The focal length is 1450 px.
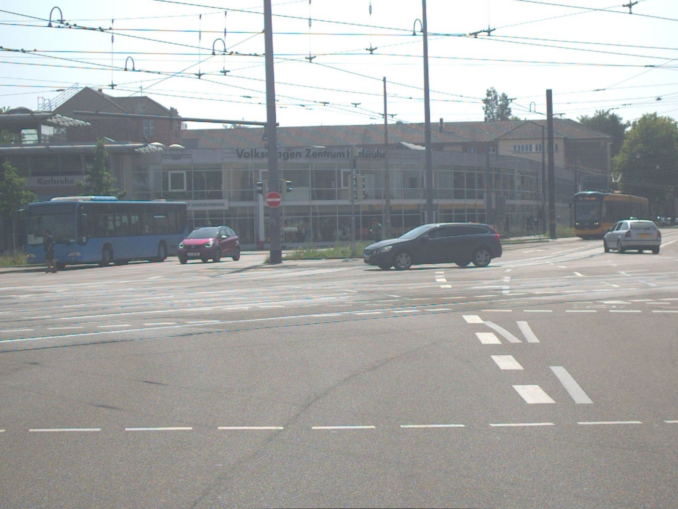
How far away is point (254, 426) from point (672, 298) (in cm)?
1645

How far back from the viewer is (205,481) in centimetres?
882

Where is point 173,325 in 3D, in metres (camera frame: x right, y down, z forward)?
(-2.48, 1.06, 21.83)

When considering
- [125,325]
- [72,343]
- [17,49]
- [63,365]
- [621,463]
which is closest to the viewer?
[621,463]

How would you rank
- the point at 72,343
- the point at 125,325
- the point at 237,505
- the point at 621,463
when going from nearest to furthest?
the point at 237,505
the point at 621,463
the point at 72,343
the point at 125,325

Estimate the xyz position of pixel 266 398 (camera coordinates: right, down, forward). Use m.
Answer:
(-0.66, 1.30, 13.23)

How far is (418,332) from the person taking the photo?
19960mm

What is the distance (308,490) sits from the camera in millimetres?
8517

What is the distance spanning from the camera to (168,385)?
46.8 feet

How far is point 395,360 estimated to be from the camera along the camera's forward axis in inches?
654

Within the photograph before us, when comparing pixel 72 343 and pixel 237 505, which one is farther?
pixel 72 343

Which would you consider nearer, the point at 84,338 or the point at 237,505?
the point at 237,505

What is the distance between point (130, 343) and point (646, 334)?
6.92m

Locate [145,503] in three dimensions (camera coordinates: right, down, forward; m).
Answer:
(-1.08, 1.39, 8.17)

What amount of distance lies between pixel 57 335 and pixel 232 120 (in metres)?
36.5

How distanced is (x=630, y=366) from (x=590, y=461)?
6396 mm

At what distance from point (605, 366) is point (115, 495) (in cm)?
879

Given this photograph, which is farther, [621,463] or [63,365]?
[63,365]

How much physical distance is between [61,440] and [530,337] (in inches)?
384

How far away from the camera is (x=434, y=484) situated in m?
8.83

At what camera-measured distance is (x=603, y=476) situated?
907 centimetres

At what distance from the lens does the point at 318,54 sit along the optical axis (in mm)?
33182

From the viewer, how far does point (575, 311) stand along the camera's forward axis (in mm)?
23607
